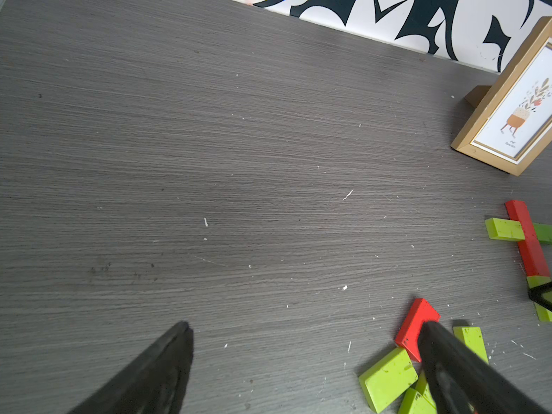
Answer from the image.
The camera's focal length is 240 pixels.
Euclidean distance to the lime green block at (386, 380) from fingertips - 21 cm
end effector advance needed to reach the red block at (421, 313) - 13 cm
lateral gap from the jaws to the red block at (421, 313) - Right: 14 cm
